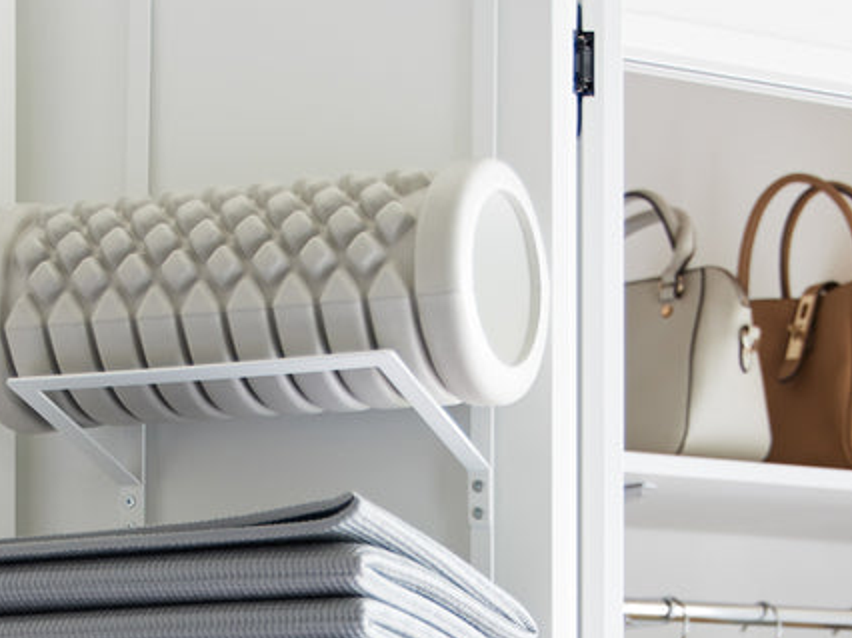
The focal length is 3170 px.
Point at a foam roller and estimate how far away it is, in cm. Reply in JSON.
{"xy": [263, 293], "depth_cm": 206.8}
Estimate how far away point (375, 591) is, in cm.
194.6
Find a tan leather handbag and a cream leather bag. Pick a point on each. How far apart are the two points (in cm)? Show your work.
Tan leather handbag: pixel (847, 349), depth ≈ 298.9 cm
Cream leather bag: pixel (689, 351), depth ≈ 289.1 cm
Offset in the image plane ≈ 16.1 cm
Depth offset = 298.9 − 289.1 = 9.8 cm
Total distance = √(offset in the image plane² + depth offset²) = √(16.1² + 9.8²) = 18.8 cm
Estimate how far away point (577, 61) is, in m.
2.223
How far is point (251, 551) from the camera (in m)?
1.963
